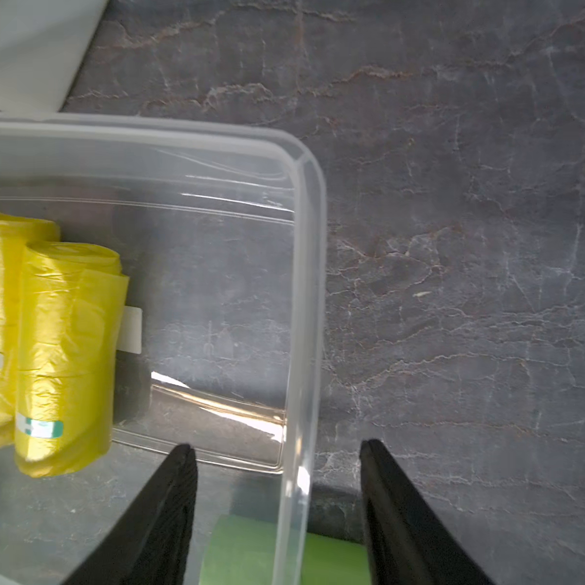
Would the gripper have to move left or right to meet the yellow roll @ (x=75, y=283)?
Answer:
left
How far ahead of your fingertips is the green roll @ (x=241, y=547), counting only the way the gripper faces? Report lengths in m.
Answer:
0.044m
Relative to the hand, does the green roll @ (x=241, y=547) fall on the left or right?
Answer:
left
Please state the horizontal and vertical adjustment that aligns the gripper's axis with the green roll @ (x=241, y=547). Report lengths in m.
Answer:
left: 0.021m and down: 0.126m
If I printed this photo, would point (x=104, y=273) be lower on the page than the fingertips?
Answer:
no
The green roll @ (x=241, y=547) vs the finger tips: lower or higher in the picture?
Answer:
lower
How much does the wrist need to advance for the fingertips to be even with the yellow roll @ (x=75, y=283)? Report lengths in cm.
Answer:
9.6cm
